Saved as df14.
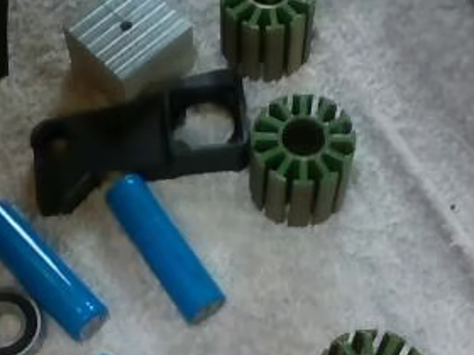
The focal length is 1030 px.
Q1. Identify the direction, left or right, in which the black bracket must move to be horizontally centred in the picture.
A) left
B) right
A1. B)

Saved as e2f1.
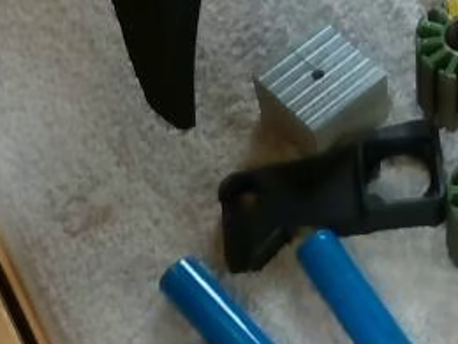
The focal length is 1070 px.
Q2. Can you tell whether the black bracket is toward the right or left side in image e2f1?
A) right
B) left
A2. A)

